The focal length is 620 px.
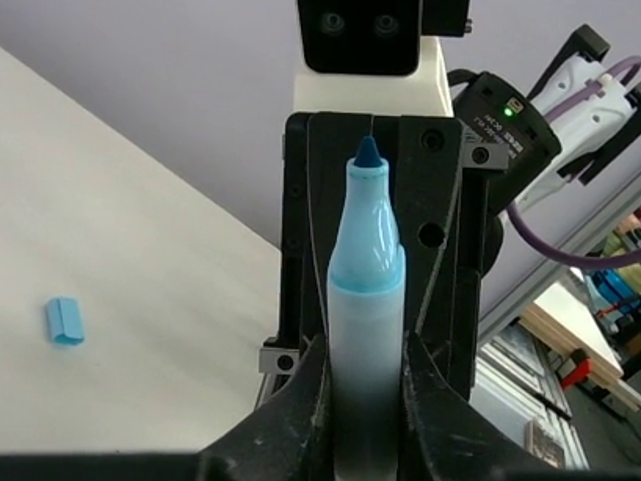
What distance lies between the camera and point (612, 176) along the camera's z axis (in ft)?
2.64

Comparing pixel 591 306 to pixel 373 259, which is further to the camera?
pixel 591 306

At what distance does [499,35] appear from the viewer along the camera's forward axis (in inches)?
29.34

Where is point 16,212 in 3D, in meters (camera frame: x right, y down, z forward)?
(-0.271, -0.024, 0.573)

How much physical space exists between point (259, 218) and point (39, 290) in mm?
409

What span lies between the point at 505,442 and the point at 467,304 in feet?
0.41

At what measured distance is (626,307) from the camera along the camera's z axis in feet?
14.80

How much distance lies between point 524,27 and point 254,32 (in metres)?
0.33

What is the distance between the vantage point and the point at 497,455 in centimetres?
8.1

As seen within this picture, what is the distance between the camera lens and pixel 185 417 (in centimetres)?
51.7

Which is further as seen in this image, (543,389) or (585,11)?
(543,389)

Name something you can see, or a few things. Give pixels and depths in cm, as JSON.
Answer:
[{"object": "small blue pen cap", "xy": [63, 320], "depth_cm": 49.2}, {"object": "white-barrelled pen", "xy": [367, 362], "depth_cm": 11.4}]

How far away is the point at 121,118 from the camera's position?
33.60 inches

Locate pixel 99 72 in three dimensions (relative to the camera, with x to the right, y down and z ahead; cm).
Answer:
(-28.4, -21.6, 83.1)

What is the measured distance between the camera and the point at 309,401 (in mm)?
104

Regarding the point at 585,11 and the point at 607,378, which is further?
the point at 607,378

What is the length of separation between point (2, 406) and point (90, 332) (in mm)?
105

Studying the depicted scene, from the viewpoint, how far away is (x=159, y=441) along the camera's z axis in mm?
482
